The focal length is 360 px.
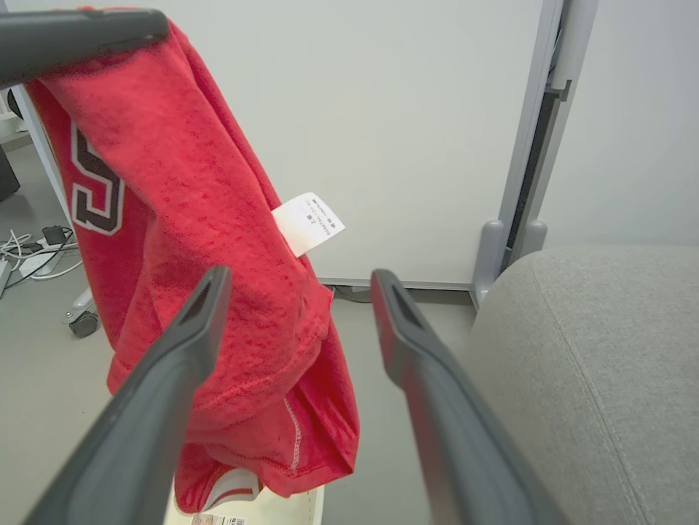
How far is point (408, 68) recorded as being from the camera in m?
0.60

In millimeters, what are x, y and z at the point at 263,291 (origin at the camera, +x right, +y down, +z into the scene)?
(-34, 11, 137)

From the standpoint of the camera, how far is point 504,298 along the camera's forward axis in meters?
0.47

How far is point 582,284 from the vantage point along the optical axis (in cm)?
40.2

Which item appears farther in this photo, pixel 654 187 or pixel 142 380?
pixel 654 187

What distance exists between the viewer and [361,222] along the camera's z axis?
770mm

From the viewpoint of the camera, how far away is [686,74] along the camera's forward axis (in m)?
0.58

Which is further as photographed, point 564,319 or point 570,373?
point 564,319

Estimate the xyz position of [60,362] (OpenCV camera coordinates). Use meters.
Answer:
(-0.652, 0.228, 0.714)

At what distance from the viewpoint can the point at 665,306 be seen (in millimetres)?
353

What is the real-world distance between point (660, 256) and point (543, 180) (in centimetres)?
30.0

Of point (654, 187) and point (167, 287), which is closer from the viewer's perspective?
point (167, 287)

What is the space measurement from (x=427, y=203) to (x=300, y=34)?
0.39m

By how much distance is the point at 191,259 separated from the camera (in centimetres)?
12.7

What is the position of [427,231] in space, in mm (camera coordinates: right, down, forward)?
(159, -66, 775)

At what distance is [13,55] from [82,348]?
34.79 inches

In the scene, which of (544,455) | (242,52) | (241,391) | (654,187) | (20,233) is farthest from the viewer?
(20,233)

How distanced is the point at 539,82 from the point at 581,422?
54.0 centimetres

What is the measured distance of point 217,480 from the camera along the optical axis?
22.0cm

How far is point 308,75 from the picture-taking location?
0.61 m

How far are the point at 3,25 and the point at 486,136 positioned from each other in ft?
2.25

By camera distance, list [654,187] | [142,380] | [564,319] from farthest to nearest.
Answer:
1. [654,187]
2. [564,319]
3. [142,380]

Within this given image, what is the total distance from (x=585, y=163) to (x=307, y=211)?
2.289ft
